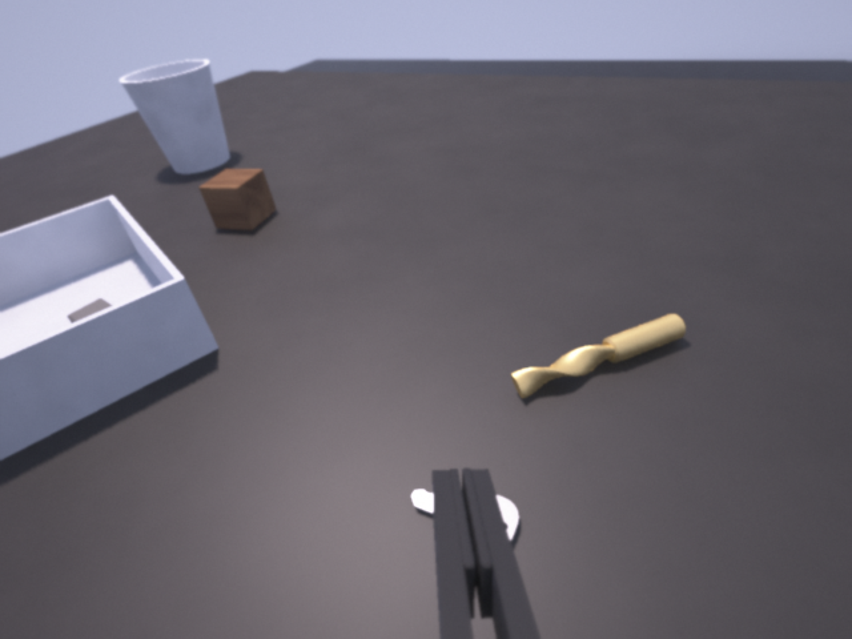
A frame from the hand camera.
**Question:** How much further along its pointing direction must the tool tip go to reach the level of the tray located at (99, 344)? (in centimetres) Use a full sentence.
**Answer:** The axial distance from the jaws to the tray located at (99, 344) is 11.6 cm.

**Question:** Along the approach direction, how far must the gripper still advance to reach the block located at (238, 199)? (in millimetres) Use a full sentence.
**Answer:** The approach-axis offset between the TCP and the block located at (238, 199) is 268 mm.

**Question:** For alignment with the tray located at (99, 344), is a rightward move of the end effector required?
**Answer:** No.

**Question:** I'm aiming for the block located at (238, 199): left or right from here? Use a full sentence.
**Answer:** Measured against the claw, the block located at (238, 199) lies left.

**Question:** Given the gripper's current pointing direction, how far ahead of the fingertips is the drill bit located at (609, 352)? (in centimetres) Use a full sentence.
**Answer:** To be level with the drill bit located at (609, 352), the gripper must still advance 9.7 cm.

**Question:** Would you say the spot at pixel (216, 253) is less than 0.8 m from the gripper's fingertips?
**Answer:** Yes.

